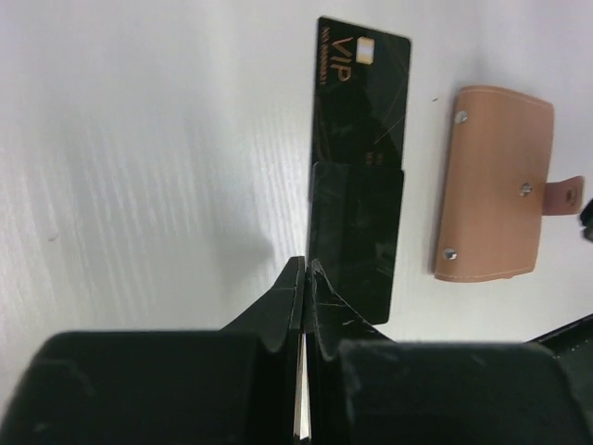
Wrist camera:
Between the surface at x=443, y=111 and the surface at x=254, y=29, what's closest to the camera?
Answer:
the surface at x=254, y=29
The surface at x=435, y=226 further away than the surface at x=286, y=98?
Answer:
yep
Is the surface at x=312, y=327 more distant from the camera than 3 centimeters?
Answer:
yep
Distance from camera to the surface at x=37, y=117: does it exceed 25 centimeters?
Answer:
nope
